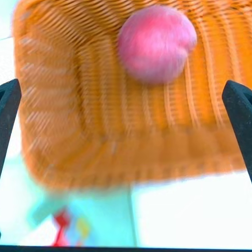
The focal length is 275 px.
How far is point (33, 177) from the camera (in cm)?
25.3
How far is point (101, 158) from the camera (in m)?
0.264
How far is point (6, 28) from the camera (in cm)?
37.1
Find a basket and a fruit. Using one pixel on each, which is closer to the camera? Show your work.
Basket: pixel (61, 116), depth ≈ 30.2 cm
Fruit: pixel (157, 44), depth ≈ 24.1 cm
Comparison: 24.1 < 30.2
Answer: fruit
